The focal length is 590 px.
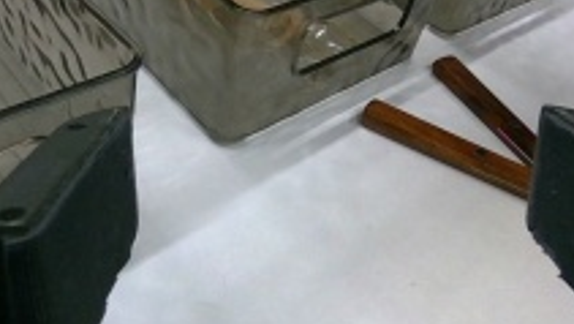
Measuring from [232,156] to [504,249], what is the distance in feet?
0.426

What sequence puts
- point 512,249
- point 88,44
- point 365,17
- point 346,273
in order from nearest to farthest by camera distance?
point 88,44 < point 346,273 < point 512,249 < point 365,17

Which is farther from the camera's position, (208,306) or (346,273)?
(346,273)

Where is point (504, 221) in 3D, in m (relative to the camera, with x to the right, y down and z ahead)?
(0.102, 0.028, 0.281)

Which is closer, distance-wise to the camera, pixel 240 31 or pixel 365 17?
pixel 240 31

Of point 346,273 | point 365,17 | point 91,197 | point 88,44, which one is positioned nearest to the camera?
point 91,197

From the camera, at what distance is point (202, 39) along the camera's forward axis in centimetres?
24.9

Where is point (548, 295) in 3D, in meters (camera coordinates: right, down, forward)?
(0.111, 0.056, 0.257)

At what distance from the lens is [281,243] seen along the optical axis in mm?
248

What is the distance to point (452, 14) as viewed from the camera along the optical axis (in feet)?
1.215

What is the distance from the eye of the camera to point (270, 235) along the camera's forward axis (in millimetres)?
250

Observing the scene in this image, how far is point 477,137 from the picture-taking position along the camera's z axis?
31.7 cm

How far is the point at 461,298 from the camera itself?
24.7cm

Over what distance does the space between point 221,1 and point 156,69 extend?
80 millimetres

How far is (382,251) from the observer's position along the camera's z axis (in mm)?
255

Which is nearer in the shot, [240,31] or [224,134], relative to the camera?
[240,31]

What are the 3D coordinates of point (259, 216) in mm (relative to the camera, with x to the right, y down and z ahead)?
(-12, 23, 256)

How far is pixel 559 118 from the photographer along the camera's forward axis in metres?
0.091

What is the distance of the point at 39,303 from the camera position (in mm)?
69

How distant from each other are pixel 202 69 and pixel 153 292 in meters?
0.097

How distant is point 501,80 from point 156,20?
0.214 meters

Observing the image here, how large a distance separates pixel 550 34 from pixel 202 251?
1.010ft

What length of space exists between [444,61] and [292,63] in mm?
122
